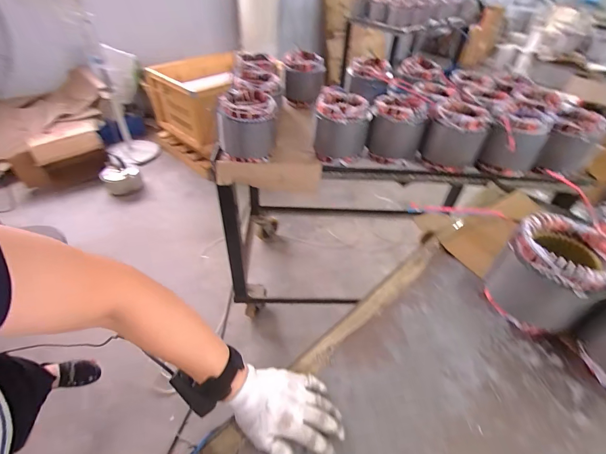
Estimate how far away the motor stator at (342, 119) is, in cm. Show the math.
Edges: (339, 86), (339, 161)
Actual size ≈ 21.4 cm
Size in the image = 161 - 86 = 75 px
Focal length ≈ 320 px
Distance = focal length × actual size / size in the image = 320 × 21.4 / 75 = 91.3 cm
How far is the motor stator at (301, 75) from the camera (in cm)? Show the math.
Edges: (301, 49), (301, 107)
Actual size ≈ 21.9 cm
Size in the image = 107 - 49 = 58 px
Distance = focal length × actual size / size in the image = 320 × 21.9 / 58 = 120.8 cm
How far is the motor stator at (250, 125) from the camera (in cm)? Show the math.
Edges: (247, 89), (247, 161)
Actual size ≈ 20.2 cm
Size in the image = 161 - 89 = 72 px
Distance = focal length × actual size / size in the image = 320 × 20.2 / 72 = 89.8 cm
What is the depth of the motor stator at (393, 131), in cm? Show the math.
Edges: (392, 92), (392, 162)
Actual size ≈ 20.3 cm
Size in the image = 162 - 92 = 70 px
Distance = focal length × actual size / size in the image = 320 × 20.3 / 70 = 92.8 cm
